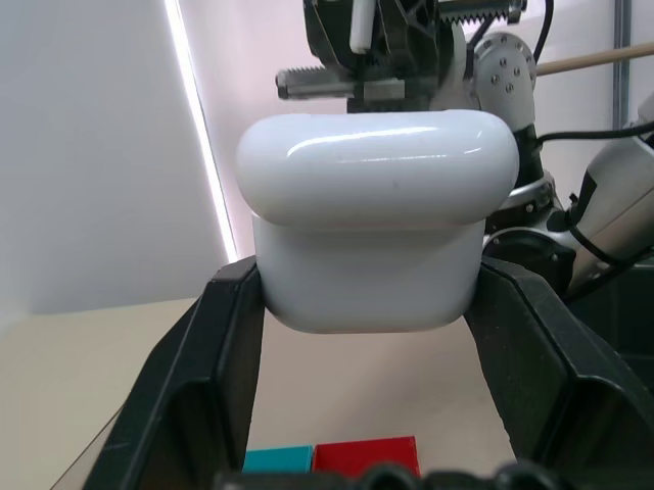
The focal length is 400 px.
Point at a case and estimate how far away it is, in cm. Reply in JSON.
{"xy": [374, 216], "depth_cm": 7.3}
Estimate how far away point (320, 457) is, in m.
0.289
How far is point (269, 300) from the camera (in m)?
0.092
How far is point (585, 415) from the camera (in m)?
0.060
